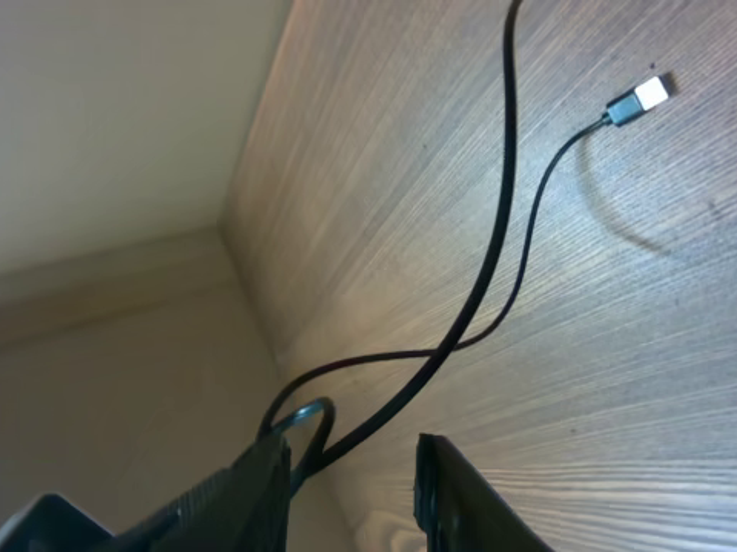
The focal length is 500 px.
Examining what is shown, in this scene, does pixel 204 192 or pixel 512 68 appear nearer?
pixel 512 68

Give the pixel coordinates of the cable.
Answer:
(478, 296)

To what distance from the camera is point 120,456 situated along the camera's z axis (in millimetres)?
742

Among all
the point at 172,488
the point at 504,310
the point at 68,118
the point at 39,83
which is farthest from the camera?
the point at 172,488

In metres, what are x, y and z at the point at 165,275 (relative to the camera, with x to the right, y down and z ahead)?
(-0.351, -0.001, 0.849)

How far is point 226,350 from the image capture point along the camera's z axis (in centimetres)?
84.6

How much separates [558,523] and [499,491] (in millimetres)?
63

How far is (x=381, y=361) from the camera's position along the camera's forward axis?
57.6 centimetres

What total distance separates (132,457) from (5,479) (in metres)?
0.166

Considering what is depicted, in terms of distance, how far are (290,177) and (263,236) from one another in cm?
16.2

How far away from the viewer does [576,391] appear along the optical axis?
359mm

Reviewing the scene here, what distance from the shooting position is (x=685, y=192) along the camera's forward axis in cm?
26.2

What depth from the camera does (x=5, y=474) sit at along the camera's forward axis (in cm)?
68.7

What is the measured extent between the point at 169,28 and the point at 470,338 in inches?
16.30

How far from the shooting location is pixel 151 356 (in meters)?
0.802

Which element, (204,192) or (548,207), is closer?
(548,207)

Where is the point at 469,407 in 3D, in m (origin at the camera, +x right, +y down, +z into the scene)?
(0.094, 0.123, 0.467)

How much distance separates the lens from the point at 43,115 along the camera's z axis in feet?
1.672
